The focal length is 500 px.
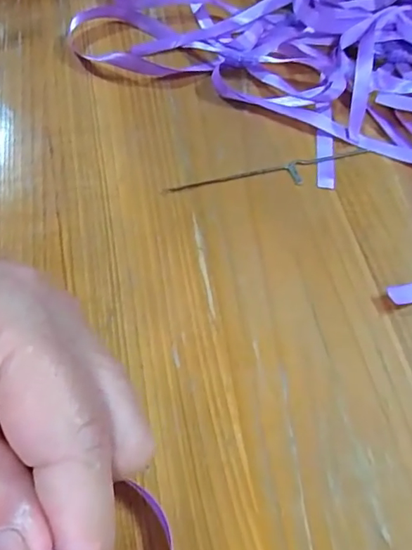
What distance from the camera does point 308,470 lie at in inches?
8.17

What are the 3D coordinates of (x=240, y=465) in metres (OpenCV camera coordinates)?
(0.014, 0.078, 0.207)

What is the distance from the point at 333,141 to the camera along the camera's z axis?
0.980ft

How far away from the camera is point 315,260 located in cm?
26.0

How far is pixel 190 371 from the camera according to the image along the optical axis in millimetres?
226

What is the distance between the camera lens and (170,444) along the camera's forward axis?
0.210 meters

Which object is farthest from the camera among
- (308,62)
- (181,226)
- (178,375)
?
(308,62)

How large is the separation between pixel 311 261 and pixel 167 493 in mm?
131

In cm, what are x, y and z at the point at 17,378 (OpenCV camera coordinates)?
(-4.2, 2.3, 10.9)

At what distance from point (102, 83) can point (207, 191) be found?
4.33 inches

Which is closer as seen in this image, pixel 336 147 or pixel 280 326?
pixel 280 326

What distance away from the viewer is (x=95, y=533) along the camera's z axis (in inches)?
4.24

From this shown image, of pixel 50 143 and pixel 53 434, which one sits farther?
pixel 50 143

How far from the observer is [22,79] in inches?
12.25

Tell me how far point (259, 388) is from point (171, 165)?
0.443 feet

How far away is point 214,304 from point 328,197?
0.310 feet

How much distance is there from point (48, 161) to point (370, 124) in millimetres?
199

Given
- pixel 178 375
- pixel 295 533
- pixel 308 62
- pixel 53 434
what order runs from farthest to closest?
pixel 308 62
pixel 178 375
pixel 295 533
pixel 53 434

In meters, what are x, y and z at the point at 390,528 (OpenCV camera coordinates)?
(0.072, 0.098, 0.200)

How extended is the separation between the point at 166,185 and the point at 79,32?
15.1cm

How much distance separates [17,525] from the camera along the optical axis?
10.4cm

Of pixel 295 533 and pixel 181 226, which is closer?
pixel 295 533

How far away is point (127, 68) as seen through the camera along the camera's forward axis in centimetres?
31.0
